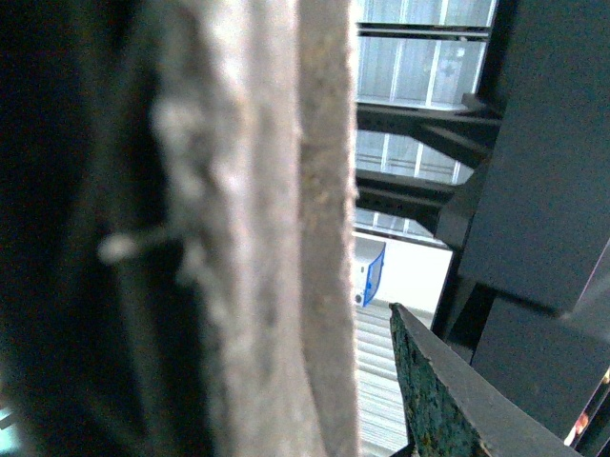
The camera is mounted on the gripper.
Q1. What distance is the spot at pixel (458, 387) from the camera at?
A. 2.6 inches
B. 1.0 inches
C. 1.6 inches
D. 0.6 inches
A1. A

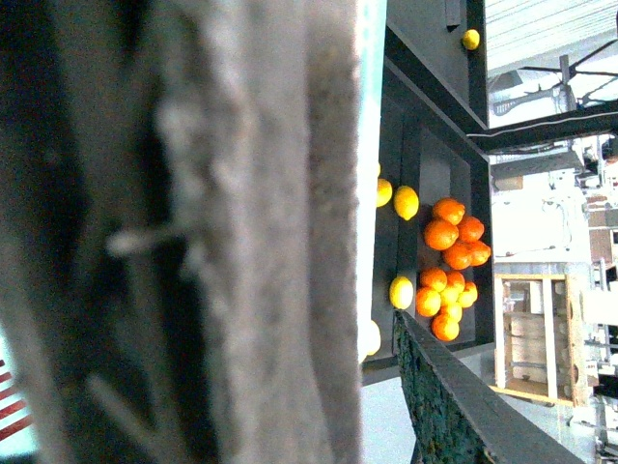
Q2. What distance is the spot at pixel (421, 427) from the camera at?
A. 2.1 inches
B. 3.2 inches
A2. B

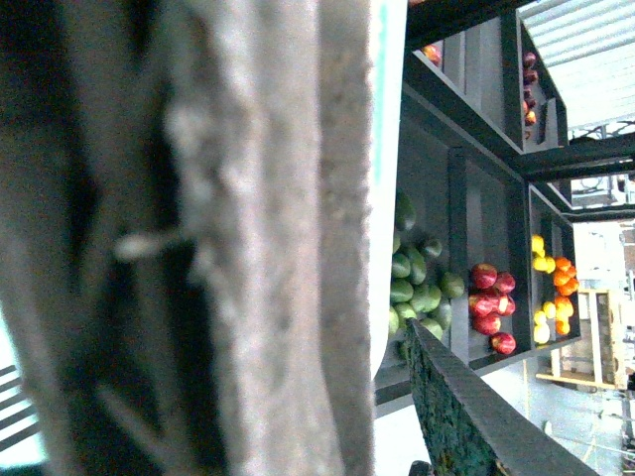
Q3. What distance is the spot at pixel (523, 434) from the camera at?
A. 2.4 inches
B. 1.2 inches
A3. A

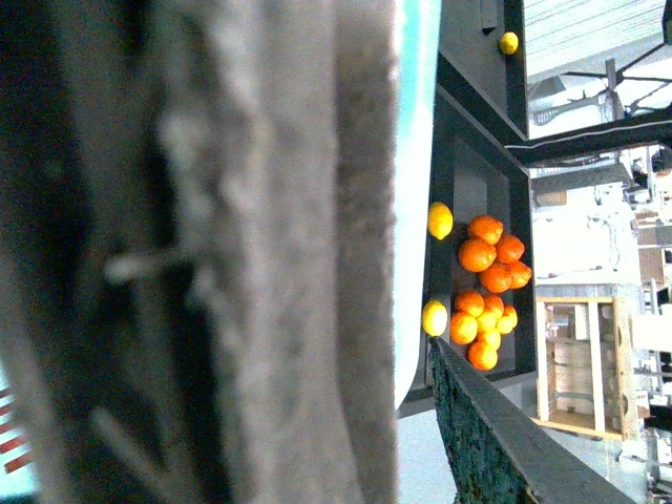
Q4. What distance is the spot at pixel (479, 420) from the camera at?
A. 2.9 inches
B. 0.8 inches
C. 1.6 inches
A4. A

